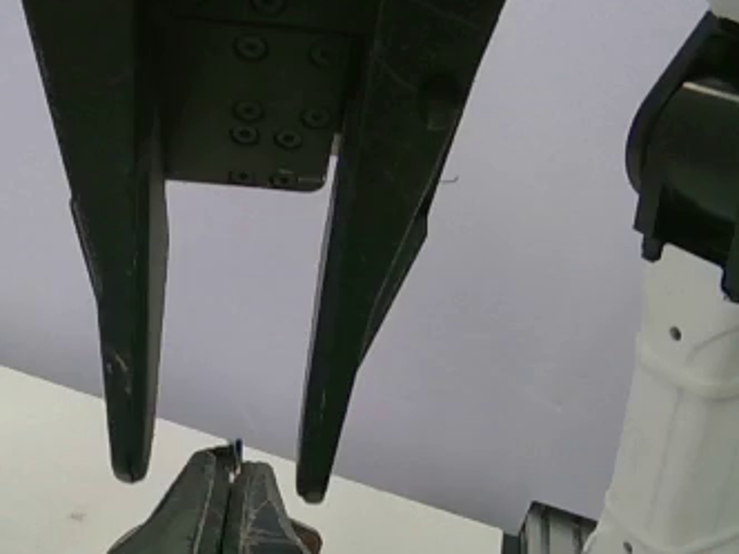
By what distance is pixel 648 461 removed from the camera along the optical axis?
0.42 m

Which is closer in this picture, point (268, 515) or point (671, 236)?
point (268, 515)

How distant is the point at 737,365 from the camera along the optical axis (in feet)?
1.25

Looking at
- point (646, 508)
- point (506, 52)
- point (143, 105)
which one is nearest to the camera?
point (143, 105)

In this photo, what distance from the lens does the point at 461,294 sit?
77.2 cm

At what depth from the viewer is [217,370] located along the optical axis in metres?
0.82

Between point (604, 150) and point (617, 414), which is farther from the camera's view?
point (617, 414)

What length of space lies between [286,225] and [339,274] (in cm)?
62.4

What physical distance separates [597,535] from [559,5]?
41.5cm

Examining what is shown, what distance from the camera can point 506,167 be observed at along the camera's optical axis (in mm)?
741

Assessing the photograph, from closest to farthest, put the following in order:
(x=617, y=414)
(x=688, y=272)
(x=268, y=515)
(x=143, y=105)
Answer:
(x=268, y=515) → (x=143, y=105) → (x=688, y=272) → (x=617, y=414)

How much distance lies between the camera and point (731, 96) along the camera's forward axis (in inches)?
14.42

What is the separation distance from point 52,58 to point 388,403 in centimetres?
68.3

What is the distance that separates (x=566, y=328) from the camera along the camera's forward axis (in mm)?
765

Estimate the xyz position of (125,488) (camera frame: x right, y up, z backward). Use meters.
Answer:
(-0.196, -0.169, -0.676)

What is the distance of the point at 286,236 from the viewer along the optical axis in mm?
781

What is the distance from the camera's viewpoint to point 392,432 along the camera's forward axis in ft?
2.67

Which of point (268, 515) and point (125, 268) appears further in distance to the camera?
point (125, 268)

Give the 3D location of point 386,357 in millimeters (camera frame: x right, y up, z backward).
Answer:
(14, -73, -797)

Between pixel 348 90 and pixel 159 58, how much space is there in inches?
1.47

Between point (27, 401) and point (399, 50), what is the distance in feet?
2.31

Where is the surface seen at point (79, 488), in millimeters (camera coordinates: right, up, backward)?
(-227, -165, -654)

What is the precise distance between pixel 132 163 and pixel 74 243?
0.71 m
